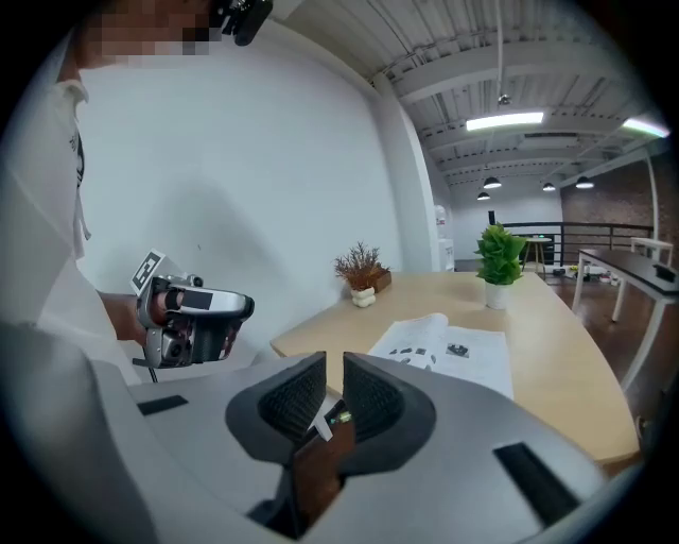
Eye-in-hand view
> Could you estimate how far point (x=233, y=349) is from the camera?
18.7 inches
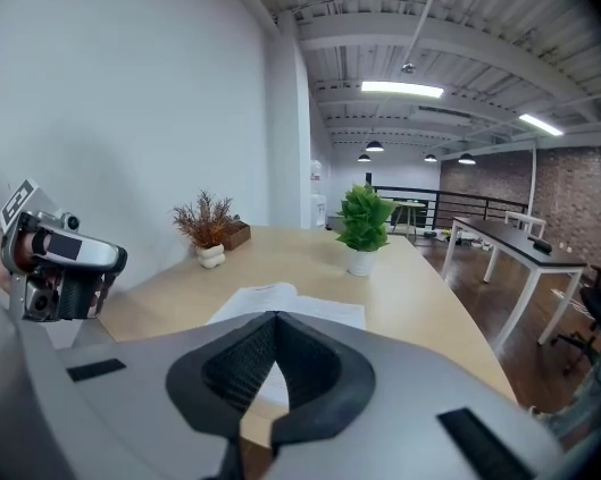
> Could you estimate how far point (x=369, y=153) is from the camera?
189.4 inches
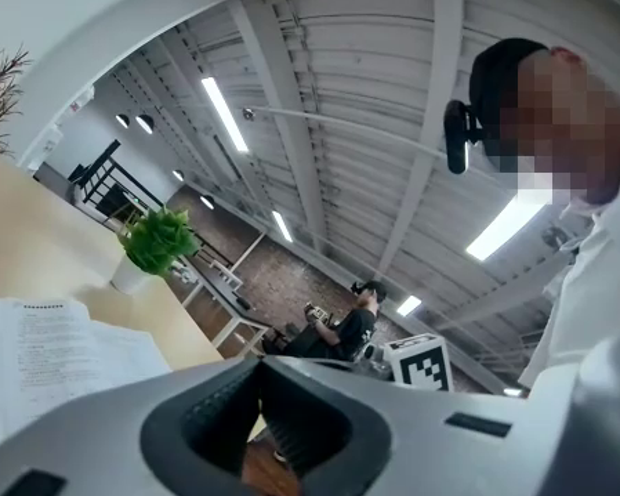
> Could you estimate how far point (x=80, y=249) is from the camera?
14.8 inches
